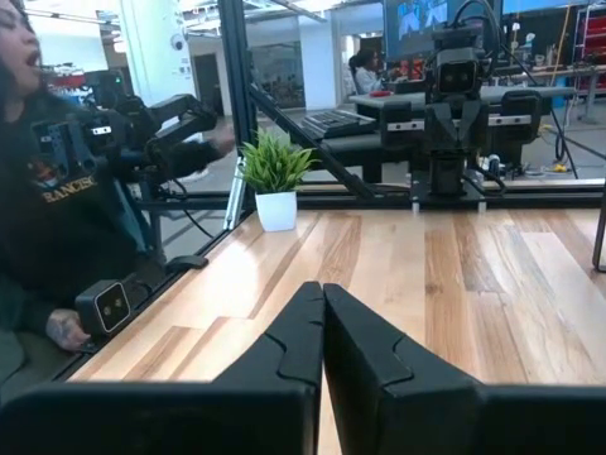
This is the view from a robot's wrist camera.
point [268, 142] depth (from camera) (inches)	25.8
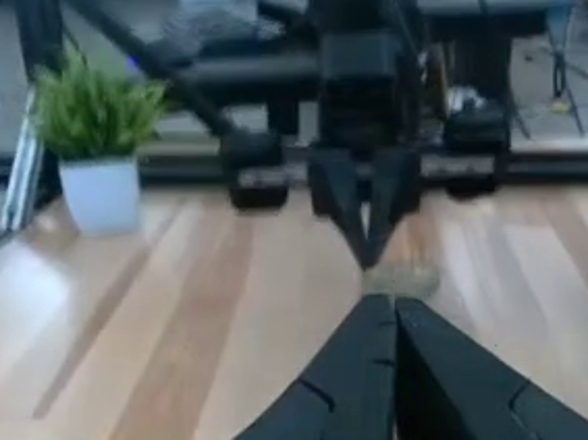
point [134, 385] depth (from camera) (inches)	16.3
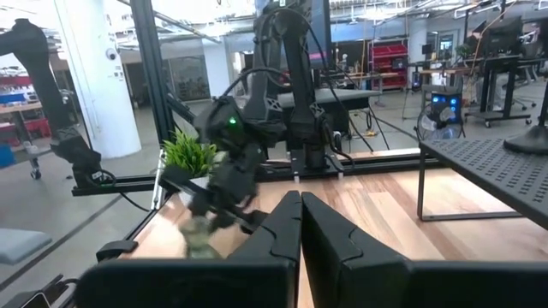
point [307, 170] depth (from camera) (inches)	26.9
